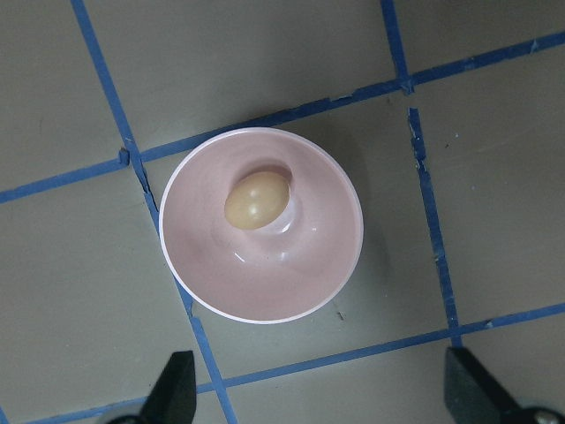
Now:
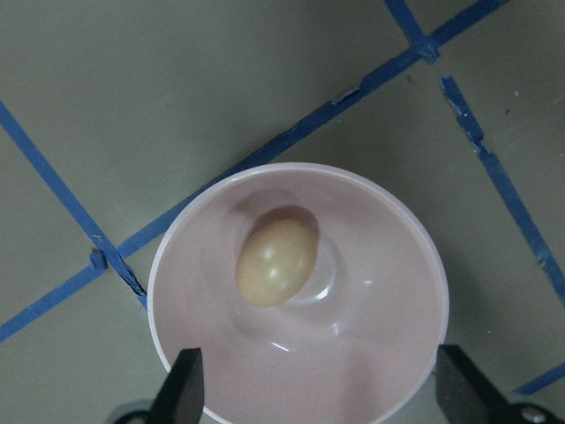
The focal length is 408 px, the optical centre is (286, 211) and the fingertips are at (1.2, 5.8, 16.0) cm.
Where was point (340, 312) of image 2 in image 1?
[289, 248]
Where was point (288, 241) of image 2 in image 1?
[270, 189]
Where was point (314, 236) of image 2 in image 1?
[289, 190]
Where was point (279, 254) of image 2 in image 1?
[261, 196]
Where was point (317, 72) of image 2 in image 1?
[326, 74]
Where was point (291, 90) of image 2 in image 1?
[304, 81]
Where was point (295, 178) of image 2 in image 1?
[287, 144]
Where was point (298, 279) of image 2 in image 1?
[268, 217]
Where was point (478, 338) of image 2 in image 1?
[378, 298]
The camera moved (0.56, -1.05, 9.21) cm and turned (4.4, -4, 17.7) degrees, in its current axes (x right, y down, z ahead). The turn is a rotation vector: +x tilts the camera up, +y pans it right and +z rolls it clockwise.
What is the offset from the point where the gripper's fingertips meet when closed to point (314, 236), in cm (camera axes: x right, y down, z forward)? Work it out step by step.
In image 1: (289, 190)
Lens distortion: small
With the camera's turn undone = (289, 190) rotated by (-4.4, 4, -17.7) degrees = (315, 217)
Parallax in y = 217 - 236 = -19 px
Pixels from centre = 217 - 211 = 6 px
Depth = (focal length × move down - pixels from centre × move ahead) / parallax = (408 × (-1.05) - 6 × 9.21) / (-19) = (-428.4 - 55.26) / (-19) = -483.66 / (-19) = 25.5 cm
Right of the camera = (x - centre x) × depth / focal length = (314 - 286) × 25.5 / 408 = 1.8 cm
Down from the camera = (y - centre y) × depth / focal length = (236 - 211) × 25.5 / 408 = 1.6 cm
Offset = (right, down, depth) - fingertips = (1.8, 1.6, 25.5) - (1.2, 5.8, 16.0) = (0.6, -4.2, 9.5) cm
Between the fingers? no
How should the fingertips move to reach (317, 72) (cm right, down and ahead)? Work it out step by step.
In image 1: (326, 74)
Lens distortion: small
With the camera's turn undone = (326, 74) rotated by (-4.4, 4, -17.7) degrees = (315, 97)
Parallax in y = 97 - 72 = 25 px
Pixels from centre = 97 - 211 = -114 px
Depth = (focal length × move down - pixels from centre × move ahead) / parallax = (408 × (-1.05) - (-114) × 9.21) / 25 = (-428.4 - (-1049.94)) / 25 = 621.54 / 25 = 24.9 cm
Right of the camera = (x - centre x) × depth / focal length = (317 - 286) × 24.9 / 408 = 1.9 cm
Down from the camera = (y - centre y) × depth / focal length = (72 - 211) × 24.9 / 408 = -8.5 cm
Offset = (right, down, depth) - fingertips = (1.9, -8.5, 24.9) - (1.2, 5.8, 16.0) = (0.7, -14.3, 8.9) cm
Between the fingers? no
